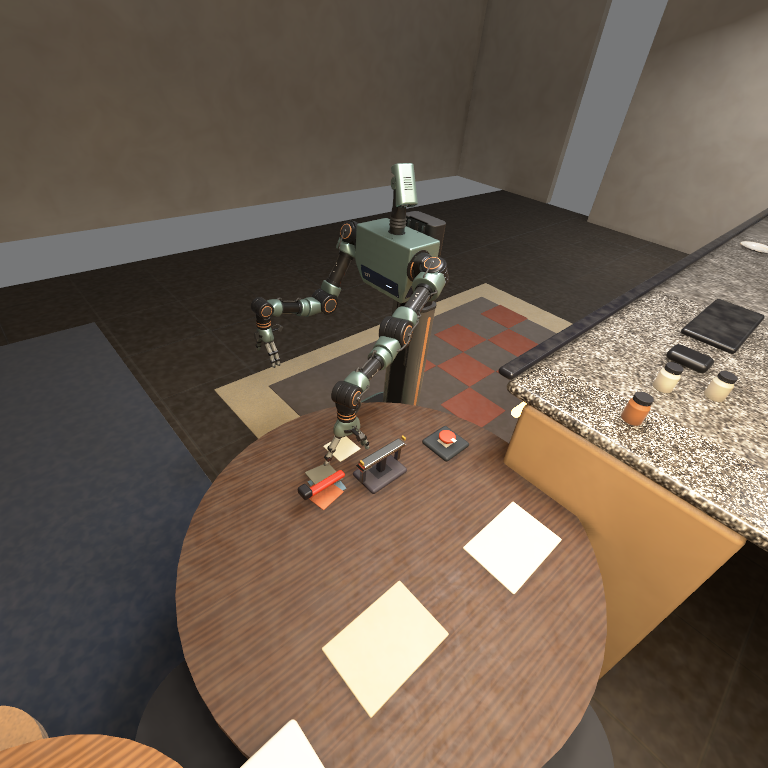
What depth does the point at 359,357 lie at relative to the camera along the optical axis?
3299mm

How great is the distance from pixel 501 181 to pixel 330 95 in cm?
345.2

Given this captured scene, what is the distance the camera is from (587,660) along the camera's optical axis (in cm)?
105.9

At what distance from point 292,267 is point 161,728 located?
4017 millimetres

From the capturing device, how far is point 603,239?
610.1 cm

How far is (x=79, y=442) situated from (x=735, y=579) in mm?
3489

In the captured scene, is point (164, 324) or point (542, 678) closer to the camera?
point (542, 678)

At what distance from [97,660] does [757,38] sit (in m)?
7.693

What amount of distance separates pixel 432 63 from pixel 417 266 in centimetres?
690.9

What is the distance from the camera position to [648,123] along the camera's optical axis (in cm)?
570.3

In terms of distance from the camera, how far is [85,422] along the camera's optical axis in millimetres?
2547

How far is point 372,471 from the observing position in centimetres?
144.5

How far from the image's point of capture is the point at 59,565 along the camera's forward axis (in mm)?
1880

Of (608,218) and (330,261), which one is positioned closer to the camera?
(330,261)

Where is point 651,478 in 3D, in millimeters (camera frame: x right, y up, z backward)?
(717, -253, -1161)

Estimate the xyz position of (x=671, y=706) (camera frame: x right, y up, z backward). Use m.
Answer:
(1.104, -1.238, -1.662)

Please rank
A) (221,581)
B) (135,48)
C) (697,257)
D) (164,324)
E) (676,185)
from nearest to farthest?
1. (221,581)
2. (697,257)
3. (164,324)
4. (135,48)
5. (676,185)

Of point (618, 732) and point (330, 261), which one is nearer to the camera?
point (618, 732)

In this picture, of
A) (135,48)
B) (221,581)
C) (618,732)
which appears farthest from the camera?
(135,48)

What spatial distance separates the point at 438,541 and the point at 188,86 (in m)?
5.614

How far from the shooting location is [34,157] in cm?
421.2

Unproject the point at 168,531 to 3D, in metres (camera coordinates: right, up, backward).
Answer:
(-1.020, -0.698, -2.048)

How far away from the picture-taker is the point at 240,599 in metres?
1.103
